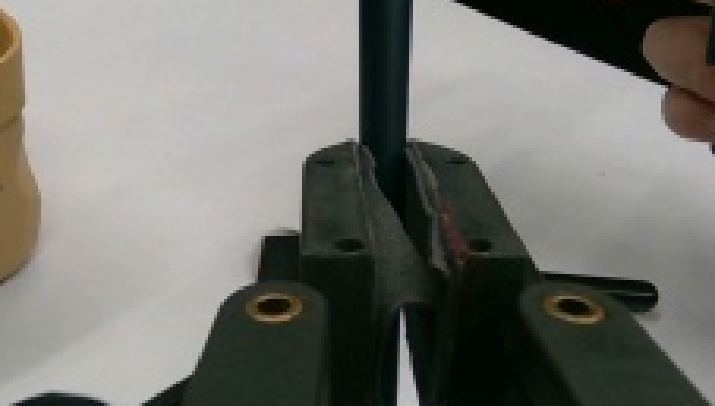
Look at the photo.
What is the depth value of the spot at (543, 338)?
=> 6.9 cm.
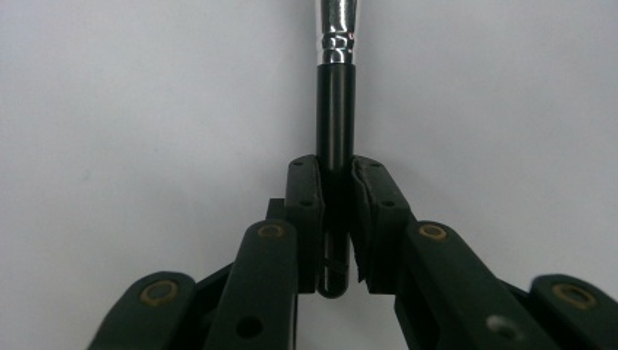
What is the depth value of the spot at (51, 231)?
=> 11.7 cm.
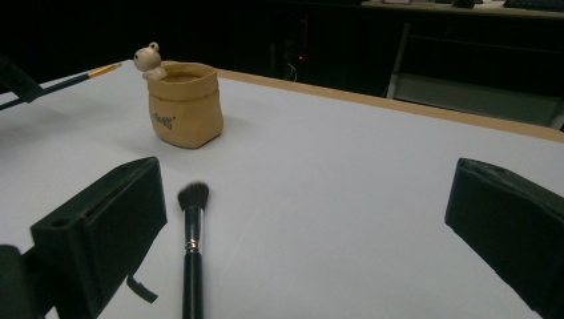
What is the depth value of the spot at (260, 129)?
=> 36.6 cm.
